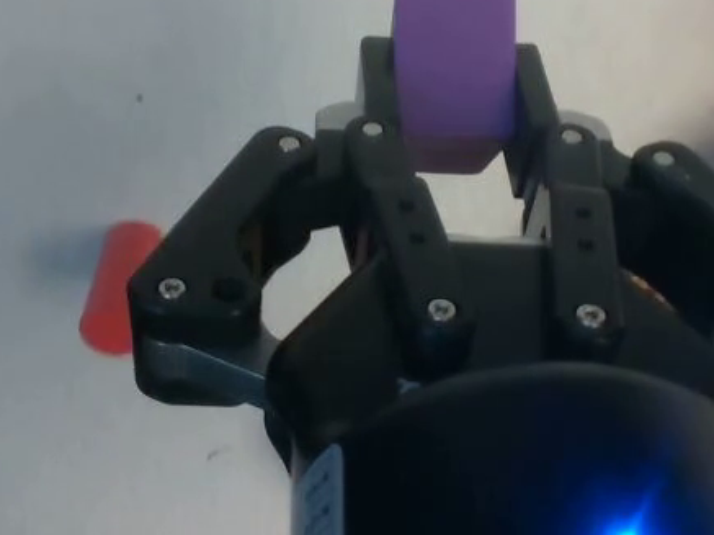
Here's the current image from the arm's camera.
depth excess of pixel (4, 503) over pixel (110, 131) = 150 mm
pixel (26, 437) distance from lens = 536 mm
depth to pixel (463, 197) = 448 mm
